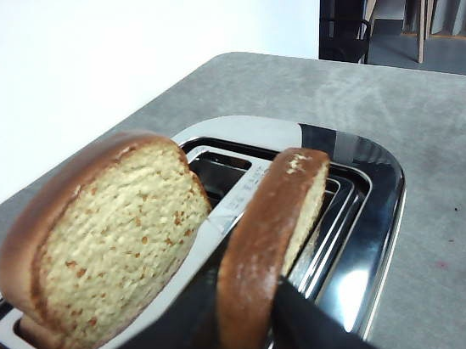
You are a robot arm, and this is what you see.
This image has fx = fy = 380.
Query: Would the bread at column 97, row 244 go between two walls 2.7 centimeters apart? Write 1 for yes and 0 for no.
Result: 0
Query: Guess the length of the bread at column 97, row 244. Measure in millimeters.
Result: 103 millimeters
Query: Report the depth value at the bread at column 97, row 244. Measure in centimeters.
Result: 16.6 centimeters
